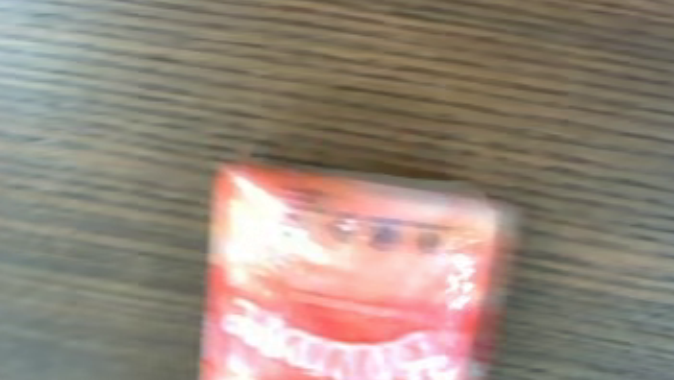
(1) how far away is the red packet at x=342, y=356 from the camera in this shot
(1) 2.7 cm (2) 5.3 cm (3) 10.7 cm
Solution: (3)
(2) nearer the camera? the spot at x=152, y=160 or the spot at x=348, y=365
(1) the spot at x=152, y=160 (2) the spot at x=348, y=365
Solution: (2)
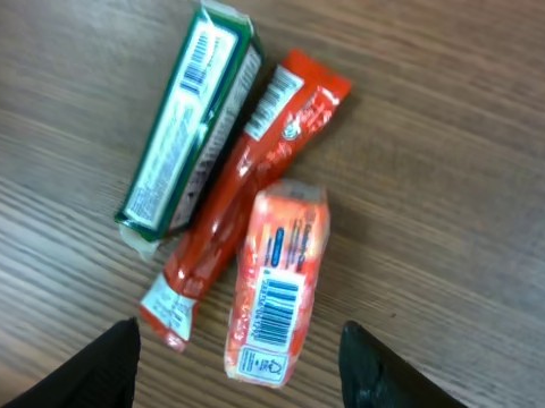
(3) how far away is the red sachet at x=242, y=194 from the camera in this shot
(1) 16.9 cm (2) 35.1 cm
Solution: (1)
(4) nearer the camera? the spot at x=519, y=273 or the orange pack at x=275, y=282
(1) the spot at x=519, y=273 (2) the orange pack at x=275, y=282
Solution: (2)
